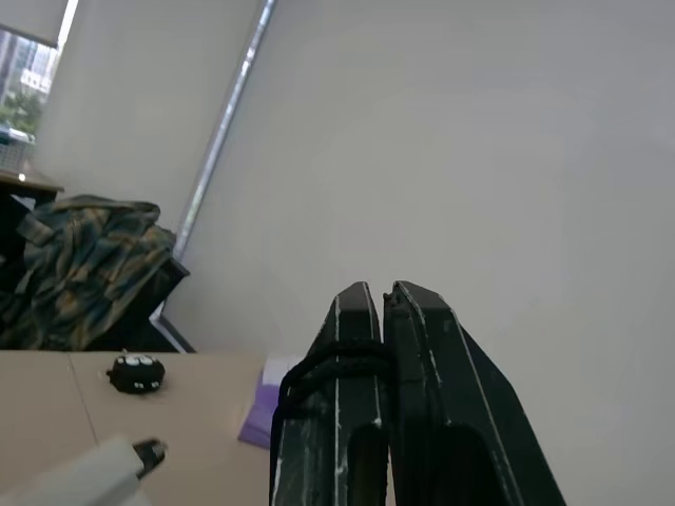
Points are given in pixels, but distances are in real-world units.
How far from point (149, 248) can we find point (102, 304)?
155mm

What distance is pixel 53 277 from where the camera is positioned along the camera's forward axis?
3.016 ft

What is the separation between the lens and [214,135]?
1.345m

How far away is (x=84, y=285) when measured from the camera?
919mm

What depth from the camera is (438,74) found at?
33.80 inches

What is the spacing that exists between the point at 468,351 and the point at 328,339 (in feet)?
0.076

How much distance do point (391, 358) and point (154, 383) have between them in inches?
21.34

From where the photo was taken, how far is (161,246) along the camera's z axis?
3.178ft

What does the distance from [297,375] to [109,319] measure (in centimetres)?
94.6

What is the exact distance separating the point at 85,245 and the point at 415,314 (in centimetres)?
103.9

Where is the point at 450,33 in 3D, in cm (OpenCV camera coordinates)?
(25.1, -46.2, 86.3)

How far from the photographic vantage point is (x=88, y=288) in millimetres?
919

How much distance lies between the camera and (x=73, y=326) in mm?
897

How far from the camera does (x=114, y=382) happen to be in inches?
20.39

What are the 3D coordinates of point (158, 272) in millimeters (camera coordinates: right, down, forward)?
(-381, 40, 925)

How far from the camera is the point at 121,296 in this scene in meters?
0.908

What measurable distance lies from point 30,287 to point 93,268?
0.145 m

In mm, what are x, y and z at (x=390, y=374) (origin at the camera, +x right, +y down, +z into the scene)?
(10, 19, 66)
